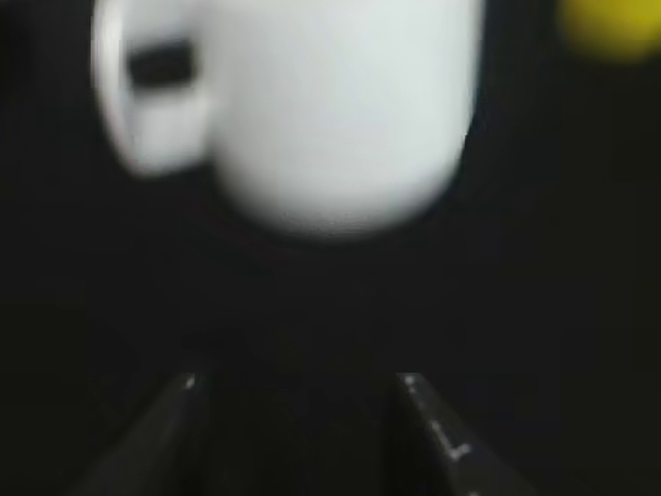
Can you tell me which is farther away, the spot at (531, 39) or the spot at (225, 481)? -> The spot at (531, 39).
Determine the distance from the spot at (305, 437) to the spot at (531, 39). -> 16.1 centimetres.
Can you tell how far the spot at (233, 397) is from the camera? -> 17.5 centimetres.
